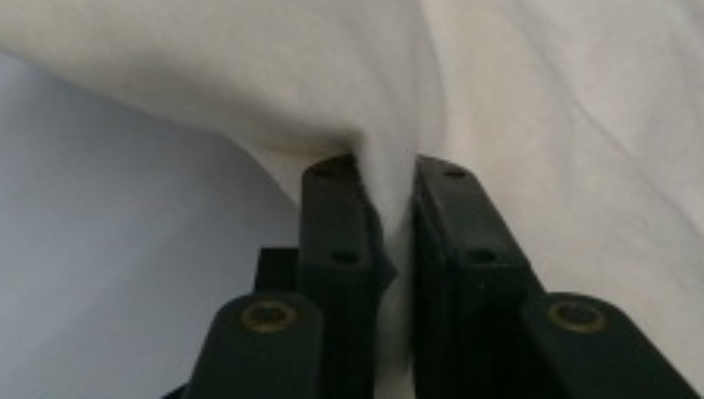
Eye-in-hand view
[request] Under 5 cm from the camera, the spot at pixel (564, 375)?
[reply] Nope
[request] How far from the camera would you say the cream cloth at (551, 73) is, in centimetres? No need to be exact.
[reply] Maybe 15 cm.
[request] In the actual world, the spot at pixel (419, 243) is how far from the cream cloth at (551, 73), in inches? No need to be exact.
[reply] About 3 in.
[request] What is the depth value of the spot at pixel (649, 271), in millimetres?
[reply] 134 mm.
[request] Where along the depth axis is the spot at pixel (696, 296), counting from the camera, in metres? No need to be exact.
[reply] About 0.13 m.
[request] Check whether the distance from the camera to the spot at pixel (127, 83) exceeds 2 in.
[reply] Yep
